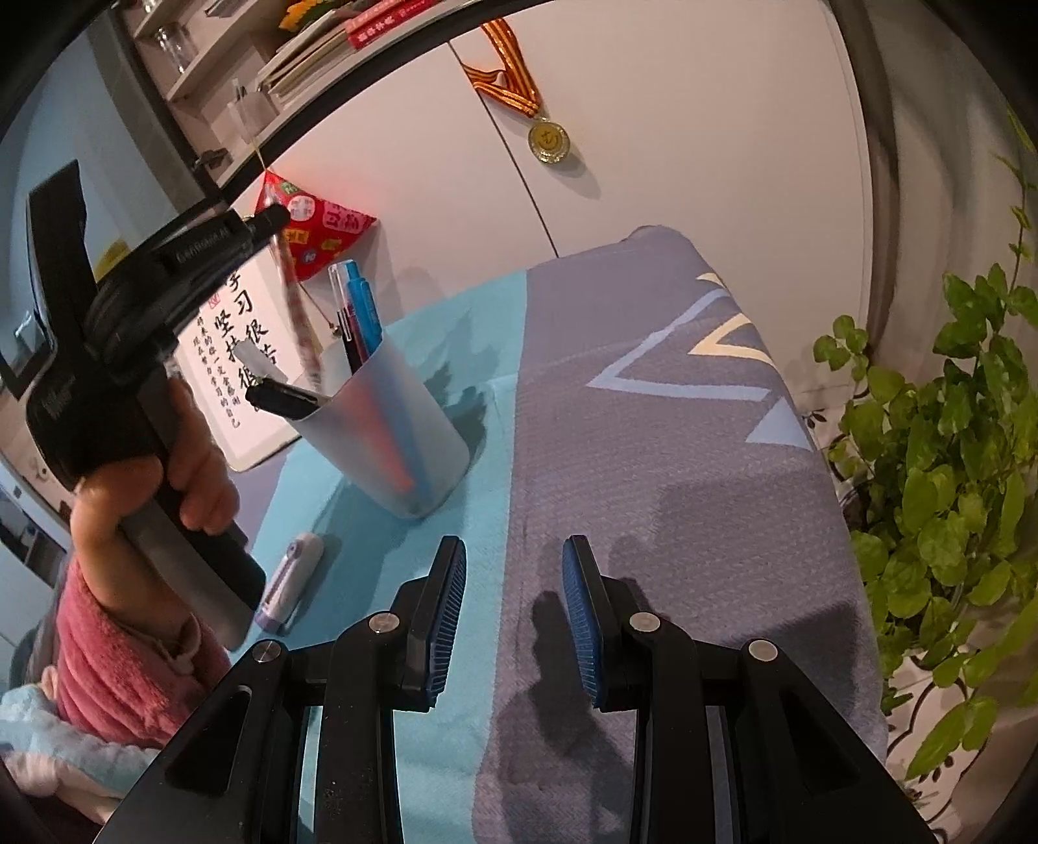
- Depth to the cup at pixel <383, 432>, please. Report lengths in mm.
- 190 millimeters
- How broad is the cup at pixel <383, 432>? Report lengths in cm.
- 6 centimeters
